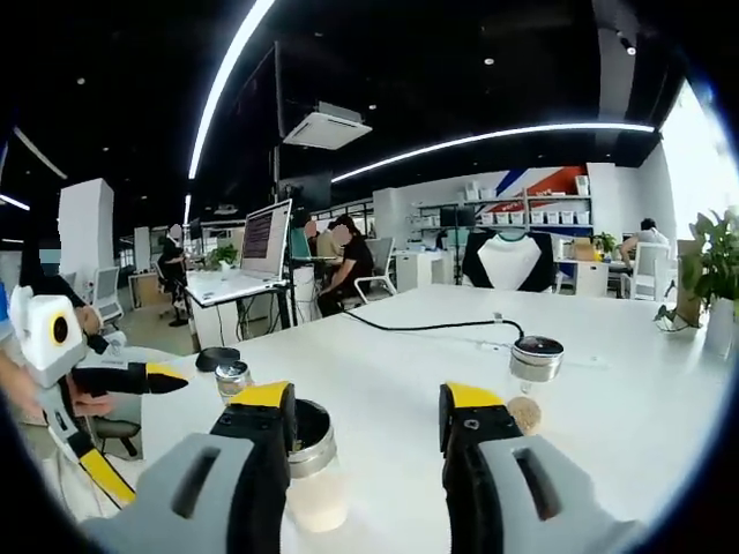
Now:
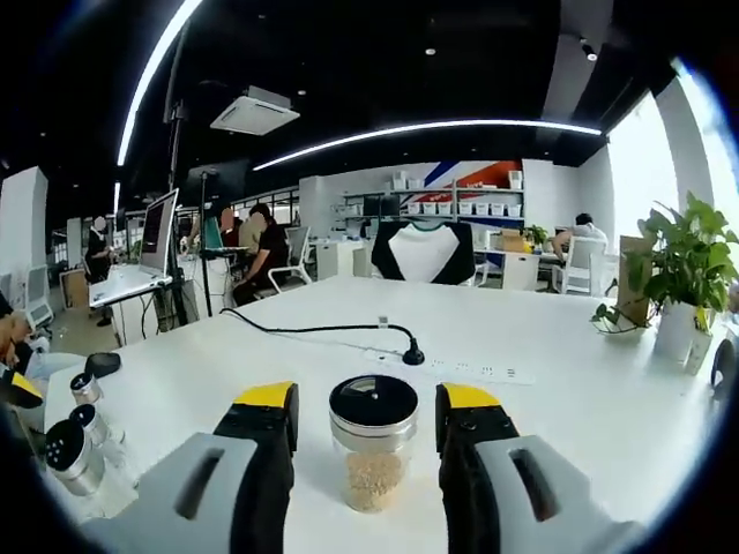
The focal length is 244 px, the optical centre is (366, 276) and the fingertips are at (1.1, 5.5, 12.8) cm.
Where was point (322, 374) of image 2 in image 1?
[446, 365]
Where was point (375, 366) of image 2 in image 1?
[492, 356]
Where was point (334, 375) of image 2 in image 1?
[455, 366]
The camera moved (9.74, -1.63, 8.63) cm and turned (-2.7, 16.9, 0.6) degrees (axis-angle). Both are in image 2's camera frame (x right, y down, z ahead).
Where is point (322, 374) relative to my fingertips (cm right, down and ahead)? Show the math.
In image 1: (446, 365)
Lens distortion: too large to triangulate
Depth by eye ≈ 34.7 cm
Right of the camera ≈ -6.6 cm
Down from the camera ≈ 15.1 cm
Offset = (right, down, depth) - fingertips = (-6.6, 15.1, 34.7) - (1.1, 5.5, 12.8) = (-7.7, 9.6, 21.9) cm
Is that point where the fingertips would close? no
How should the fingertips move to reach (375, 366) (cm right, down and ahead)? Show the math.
In image 1: (492, 356)
Lens distortion: too large to triangulate
Depth by eye ≈ 37.2 cm
Right of the camera ≈ 1.5 cm
Down from the camera ≈ 14.5 cm
Offset = (right, down, depth) - fingertips = (1.5, 14.5, 37.2) - (1.1, 5.5, 12.8) = (0.4, 9.0, 24.4) cm
Is that point where the fingertips would close? no
